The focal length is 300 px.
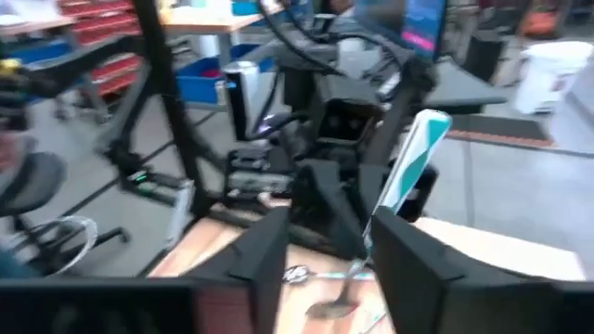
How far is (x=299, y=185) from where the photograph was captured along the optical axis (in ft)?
0.744

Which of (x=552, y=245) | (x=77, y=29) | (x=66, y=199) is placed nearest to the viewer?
(x=552, y=245)

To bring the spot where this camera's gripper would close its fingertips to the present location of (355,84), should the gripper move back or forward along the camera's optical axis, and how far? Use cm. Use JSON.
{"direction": "forward", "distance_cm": 14.3}

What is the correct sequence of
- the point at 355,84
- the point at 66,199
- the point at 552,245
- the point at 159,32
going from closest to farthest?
the point at 355,84 → the point at 159,32 → the point at 552,245 → the point at 66,199

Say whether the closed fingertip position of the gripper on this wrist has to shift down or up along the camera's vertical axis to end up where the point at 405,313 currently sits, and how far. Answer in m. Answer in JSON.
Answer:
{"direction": "down", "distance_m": 0.018}

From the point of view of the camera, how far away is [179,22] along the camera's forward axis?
80.12 inches

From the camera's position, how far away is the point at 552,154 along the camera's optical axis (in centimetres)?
238.4

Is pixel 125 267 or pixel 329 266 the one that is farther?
pixel 125 267

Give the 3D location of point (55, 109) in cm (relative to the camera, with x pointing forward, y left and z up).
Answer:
(306.6, 252.9, 61.7)

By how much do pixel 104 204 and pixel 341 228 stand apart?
2.366 meters

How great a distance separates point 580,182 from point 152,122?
3591mm

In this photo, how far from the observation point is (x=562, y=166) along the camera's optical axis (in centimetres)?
225.1

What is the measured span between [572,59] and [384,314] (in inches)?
131.67

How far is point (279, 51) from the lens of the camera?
0.954 feet

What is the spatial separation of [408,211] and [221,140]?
2512mm

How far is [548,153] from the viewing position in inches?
94.42

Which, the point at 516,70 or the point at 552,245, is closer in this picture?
the point at 552,245

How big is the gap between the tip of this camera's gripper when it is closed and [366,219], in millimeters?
110

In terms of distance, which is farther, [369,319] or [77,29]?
[77,29]

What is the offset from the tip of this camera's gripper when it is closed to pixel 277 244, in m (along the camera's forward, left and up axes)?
(-0.027, 0.017, -0.002)

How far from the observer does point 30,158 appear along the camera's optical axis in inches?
52.09

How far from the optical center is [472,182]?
84.50 inches

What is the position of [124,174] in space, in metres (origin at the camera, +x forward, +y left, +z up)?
(0.748, 0.440, -0.015)

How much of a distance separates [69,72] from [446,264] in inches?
28.23

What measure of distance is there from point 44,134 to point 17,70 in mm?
3082

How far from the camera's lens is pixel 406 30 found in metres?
0.855

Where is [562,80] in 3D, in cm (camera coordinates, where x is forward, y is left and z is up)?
(275.6, -242.5, 82.0)
